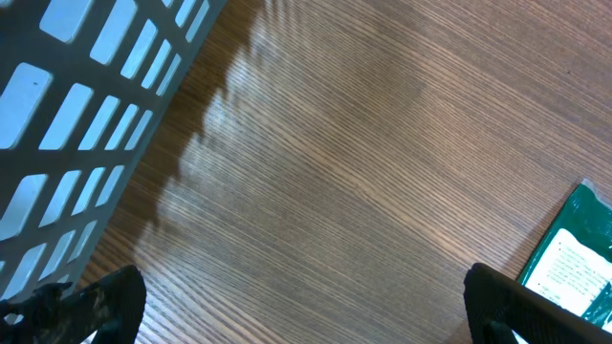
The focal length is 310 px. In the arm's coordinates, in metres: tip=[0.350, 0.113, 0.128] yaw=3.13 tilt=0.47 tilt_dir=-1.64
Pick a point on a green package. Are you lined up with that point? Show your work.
Green package: pixel (566, 273)
Spot straight below the gripper: (299, 219)
Error right in the picture ~ 0.205 m
Error up in the picture ~ -0.040 m
Picture right, in the arm's axes = (cos(yaw), sin(yaw)) = (cos(3.13), sin(3.13)) = (-1.000, 0.012)
Picture up, in the arm's axes = (-sin(yaw), cos(yaw)) = (-0.012, -1.000)
Move = error right * picture right + error up * picture up = 0.205 * (-1.000, 0.012) + (-0.040) * (-0.012, -1.000) = (-0.205, 0.042) m
New position = tip + move = (0.350, 0.113) + (-0.205, 0.042) = (0.145, 0.155) m
Distance to move = sqrt((-0.205)**2 + 0.042**2) = 0.209 m
Lined up (within 0.02 m)? 0.209 >= 0.02, so no
